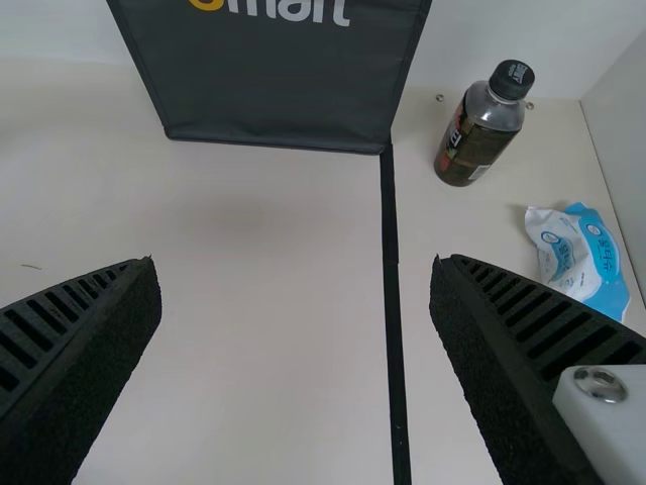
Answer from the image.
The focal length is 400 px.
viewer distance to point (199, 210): 484 mm.
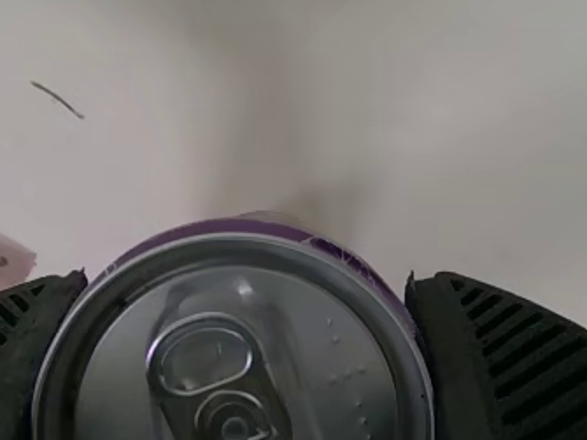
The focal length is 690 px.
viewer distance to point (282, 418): 92 mm.
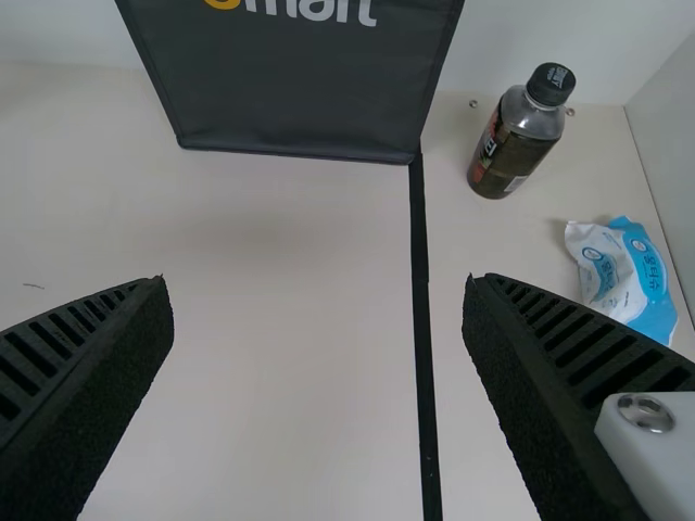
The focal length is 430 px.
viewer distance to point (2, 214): 472 mm.
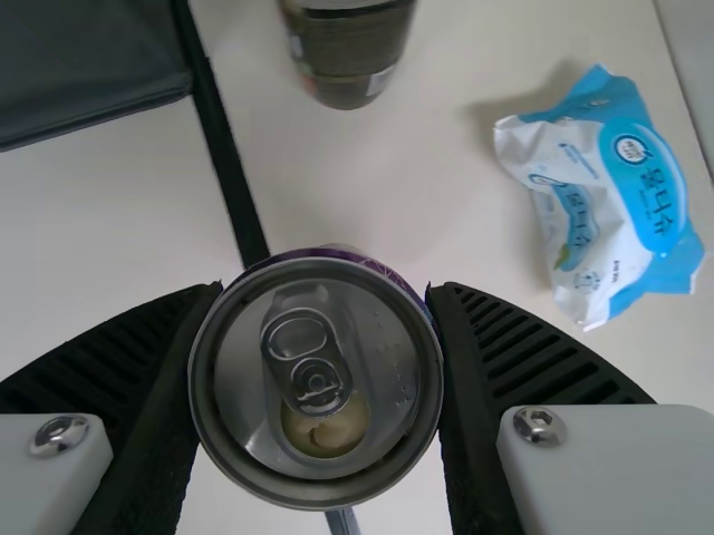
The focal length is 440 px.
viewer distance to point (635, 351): 293 mm.
